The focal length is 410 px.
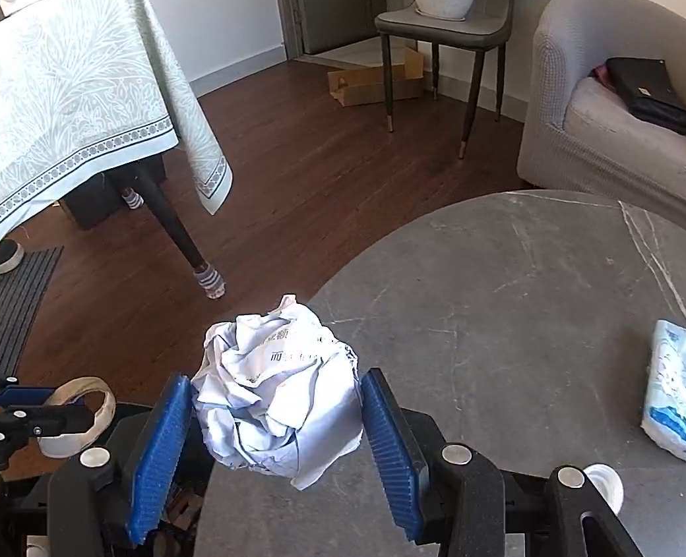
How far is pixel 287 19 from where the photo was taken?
198.6 cm

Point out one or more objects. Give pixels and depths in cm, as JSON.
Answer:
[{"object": "crumpled paper ball", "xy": [280, 395], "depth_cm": 10.2}, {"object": "round grey table", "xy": [540, 323], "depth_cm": 22.2}]

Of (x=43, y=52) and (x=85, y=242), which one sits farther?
(x=85, y=242)

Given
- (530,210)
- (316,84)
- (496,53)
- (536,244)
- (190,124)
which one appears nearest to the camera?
(536,244)

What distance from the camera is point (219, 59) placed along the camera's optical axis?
186.0 centimetres

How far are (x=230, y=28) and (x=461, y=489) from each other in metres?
2.275

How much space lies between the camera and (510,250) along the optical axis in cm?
26.4

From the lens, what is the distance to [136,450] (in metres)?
0.075

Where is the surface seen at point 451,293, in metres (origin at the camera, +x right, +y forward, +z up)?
(0.066, 0.241, -0.009)

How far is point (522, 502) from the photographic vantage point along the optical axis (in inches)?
2.74

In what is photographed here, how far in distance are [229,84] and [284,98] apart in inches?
17.96

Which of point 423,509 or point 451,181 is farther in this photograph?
point 451,181

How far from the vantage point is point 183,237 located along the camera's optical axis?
791 mm

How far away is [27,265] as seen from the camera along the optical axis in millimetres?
1025

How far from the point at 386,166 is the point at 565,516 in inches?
50.77

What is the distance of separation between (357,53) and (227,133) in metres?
1.140

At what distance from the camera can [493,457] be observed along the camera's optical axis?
172 millimetres

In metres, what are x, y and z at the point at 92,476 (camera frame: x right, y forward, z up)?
(-0.048, 0.061, -0.040)
